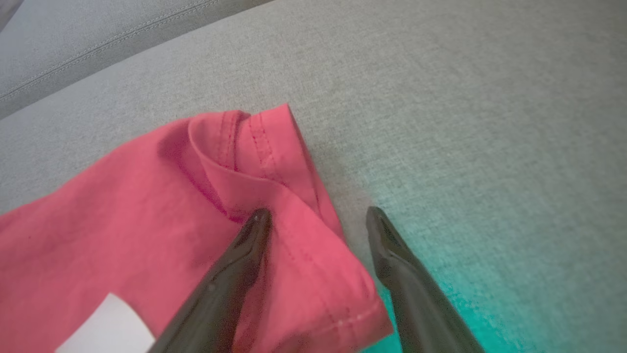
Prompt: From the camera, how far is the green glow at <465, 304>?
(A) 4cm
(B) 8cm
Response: B

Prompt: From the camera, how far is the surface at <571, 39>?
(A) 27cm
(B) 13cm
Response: B

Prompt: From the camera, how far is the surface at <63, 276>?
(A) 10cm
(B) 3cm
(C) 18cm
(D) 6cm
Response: A

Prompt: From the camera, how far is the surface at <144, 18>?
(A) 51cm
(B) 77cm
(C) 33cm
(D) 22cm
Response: C

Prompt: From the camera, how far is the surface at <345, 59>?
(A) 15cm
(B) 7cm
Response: A

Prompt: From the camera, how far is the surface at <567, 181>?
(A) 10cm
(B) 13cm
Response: A

